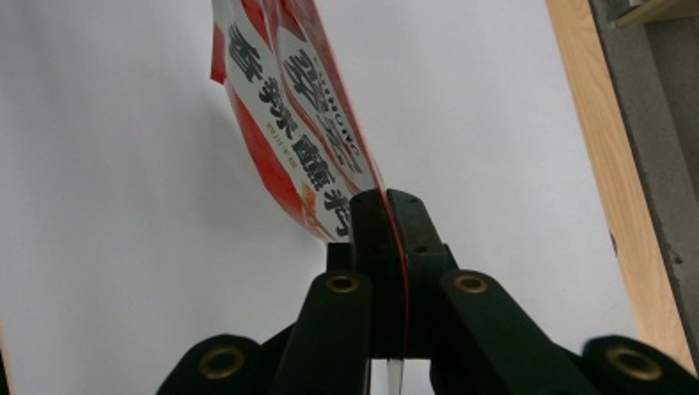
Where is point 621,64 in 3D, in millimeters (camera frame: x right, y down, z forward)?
(923, -452, 1297)

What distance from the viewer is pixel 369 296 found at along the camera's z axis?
0.068m

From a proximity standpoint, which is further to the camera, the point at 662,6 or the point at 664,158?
the point at 664,158

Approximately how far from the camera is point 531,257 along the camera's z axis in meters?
0.353

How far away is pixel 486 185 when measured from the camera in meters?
0.348

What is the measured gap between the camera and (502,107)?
0.363 metres

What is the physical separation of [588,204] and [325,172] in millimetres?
327

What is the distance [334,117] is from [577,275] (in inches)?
13.42

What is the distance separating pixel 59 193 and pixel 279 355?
0.258 metres

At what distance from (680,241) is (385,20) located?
1453 mm

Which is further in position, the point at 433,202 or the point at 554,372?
the point at 433,202

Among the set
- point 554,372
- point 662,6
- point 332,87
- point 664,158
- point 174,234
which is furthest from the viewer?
point 664,158

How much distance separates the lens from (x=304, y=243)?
29.3cm

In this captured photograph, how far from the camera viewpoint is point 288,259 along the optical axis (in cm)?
28.7

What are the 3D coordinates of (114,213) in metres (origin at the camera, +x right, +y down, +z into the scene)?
(-0.158, 0.011, 0.257)

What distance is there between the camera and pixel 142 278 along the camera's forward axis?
256 mm

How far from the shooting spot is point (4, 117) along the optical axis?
0.246 meters

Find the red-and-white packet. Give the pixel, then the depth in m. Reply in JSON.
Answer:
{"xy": [284, 98], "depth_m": 0.162}
